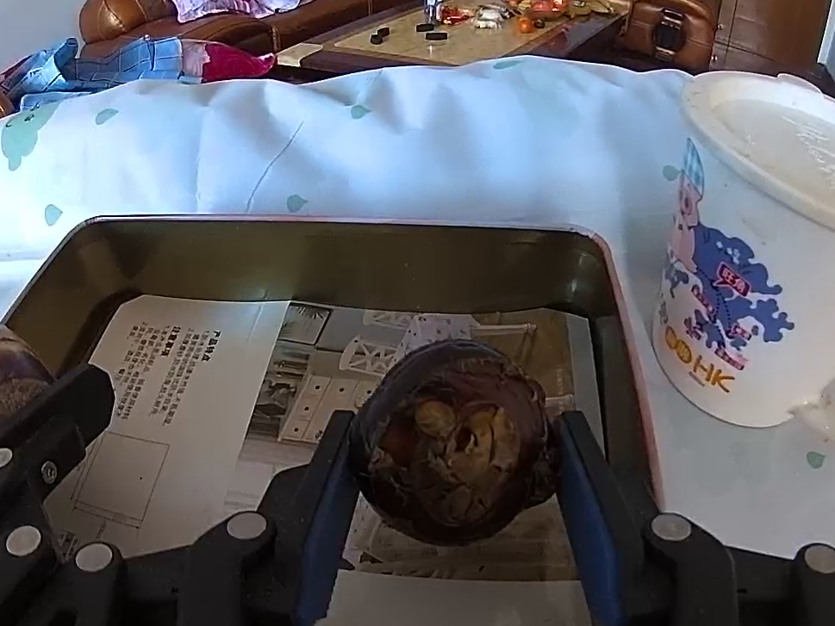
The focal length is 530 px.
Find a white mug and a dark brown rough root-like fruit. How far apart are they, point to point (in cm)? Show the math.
White mug: pixel (813, 221), depth ~ 10.4 cm
Dark brown rough root-like fruit: pixel (454, 450), depth ~ 9.6 cm
Gap across the image ~ 9.7 cm
Depth gap = 10.4 - 9.6 = 0.8 cm
Distance = sqrt(gap across the image**2 + depth gap**2) = sqrt(9.7**2 + 0.8**2) = 9.7 cm
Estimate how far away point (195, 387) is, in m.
0.174
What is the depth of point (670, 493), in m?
0.149
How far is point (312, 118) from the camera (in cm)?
22.6
